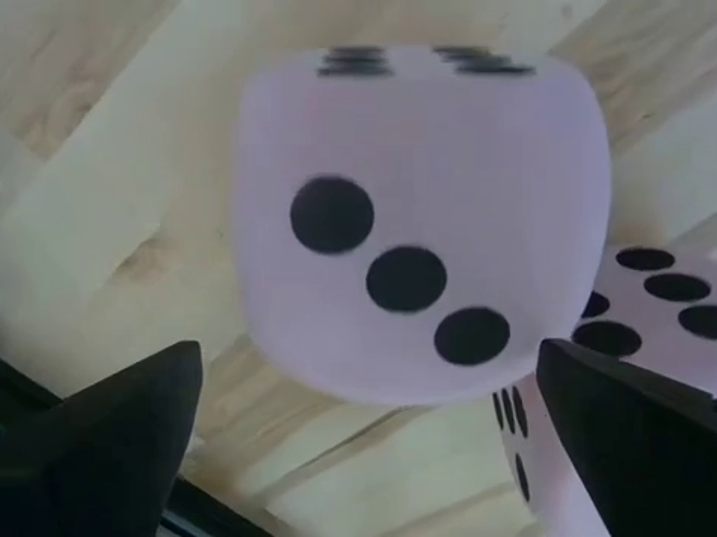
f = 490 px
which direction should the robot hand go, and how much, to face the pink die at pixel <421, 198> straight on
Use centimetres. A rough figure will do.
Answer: 1 to the right; 4 up
